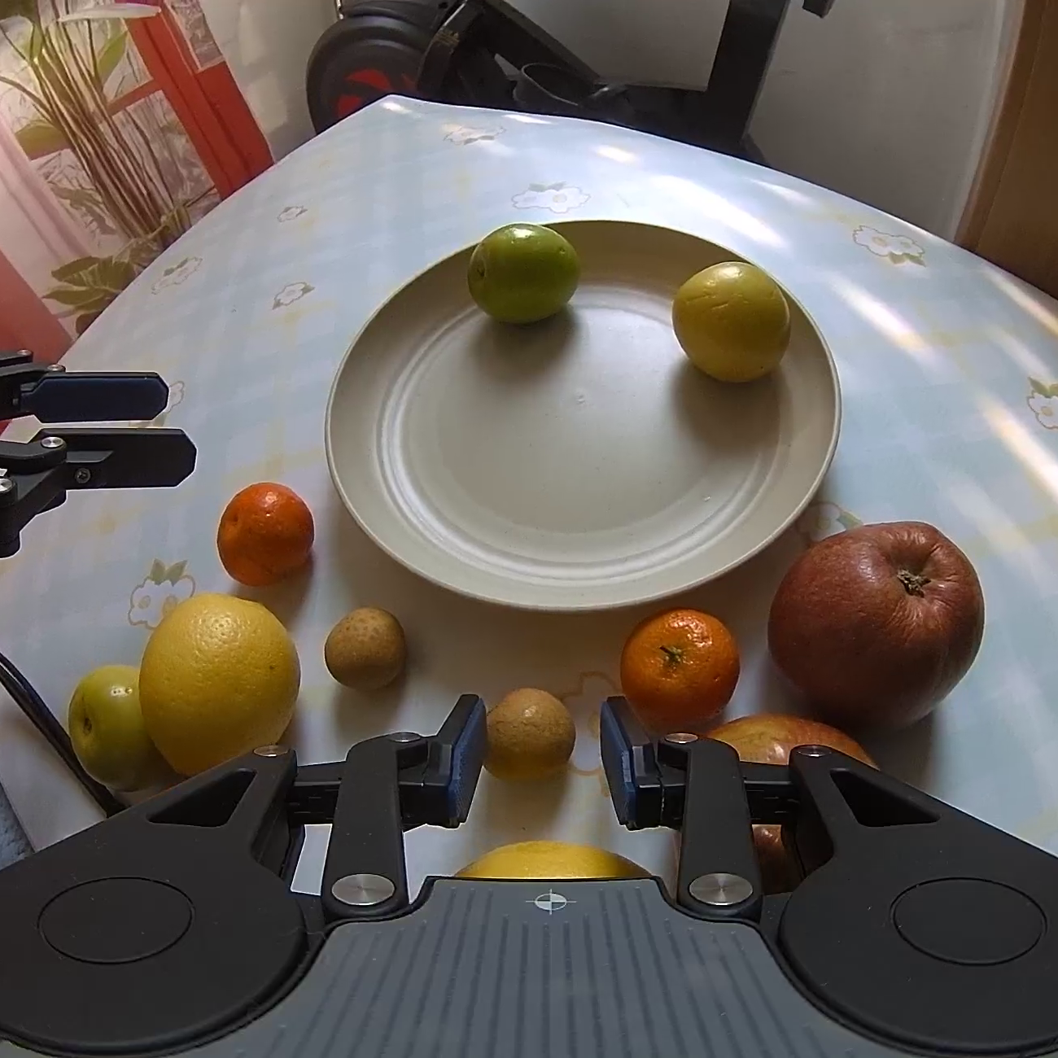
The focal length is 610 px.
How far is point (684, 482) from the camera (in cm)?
21.6
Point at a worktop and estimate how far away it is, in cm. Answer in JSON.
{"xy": [979, 391], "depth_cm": 22.2}
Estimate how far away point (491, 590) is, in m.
0.19
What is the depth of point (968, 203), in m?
0.29
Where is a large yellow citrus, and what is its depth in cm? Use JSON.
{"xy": [218, 682], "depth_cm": 16.1}
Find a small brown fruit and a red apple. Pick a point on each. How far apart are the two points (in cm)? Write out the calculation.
Small brown fruit: pixel (529, 733), depth ≈ 14.2 cm
Red apple: pixel (877, 623), depth ≈ 13.4 cm
Difference in the image plane ≈ 9.0 cm
Depth difference = 14.2 - 13.4 = 0.8 cm
Total distance = √(difference in the image plane² + depth difference²) = √(9.0² + 0.8²) = 9.0 cm
